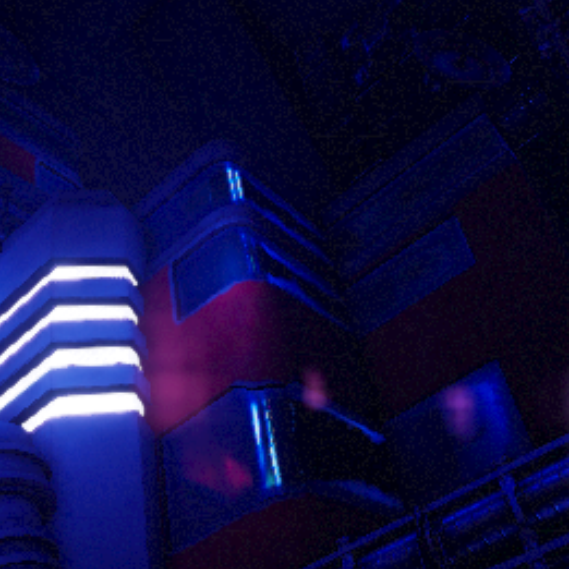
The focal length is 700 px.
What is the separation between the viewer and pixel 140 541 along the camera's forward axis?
84.6ft

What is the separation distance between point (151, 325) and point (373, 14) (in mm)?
42789

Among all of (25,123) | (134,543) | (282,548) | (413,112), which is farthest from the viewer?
(413,112)

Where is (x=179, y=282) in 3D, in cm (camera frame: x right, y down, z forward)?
(-463, 17, 3379)

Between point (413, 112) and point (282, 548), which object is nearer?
point (282, 548)

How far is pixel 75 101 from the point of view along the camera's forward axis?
6915 centimetres

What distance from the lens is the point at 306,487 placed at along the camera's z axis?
80.1ft

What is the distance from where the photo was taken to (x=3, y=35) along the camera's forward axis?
175 feet

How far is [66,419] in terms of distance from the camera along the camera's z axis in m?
29.1

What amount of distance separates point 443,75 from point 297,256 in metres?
13.1

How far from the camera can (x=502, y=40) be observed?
54.5 metres

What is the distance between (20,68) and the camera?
174 ft

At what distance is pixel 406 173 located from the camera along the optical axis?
127ft

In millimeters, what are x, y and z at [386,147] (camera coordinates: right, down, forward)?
(8772, -10816, 59188)

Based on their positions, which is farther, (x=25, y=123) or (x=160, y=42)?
(x=160, y=42)

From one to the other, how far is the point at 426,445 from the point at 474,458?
2.53m

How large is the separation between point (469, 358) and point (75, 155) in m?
36.5

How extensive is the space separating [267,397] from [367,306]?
35.9ft

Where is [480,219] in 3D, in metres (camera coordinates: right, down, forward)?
(9.45, -2.95, 33.11)

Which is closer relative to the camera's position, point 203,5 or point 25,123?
point 25,123

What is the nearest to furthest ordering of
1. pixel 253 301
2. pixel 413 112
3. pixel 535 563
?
1. pixel 535 563
2. pixel 253 301
3. pixel 413 112

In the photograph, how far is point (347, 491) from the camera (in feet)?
85.9

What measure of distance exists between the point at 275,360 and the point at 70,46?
155ft
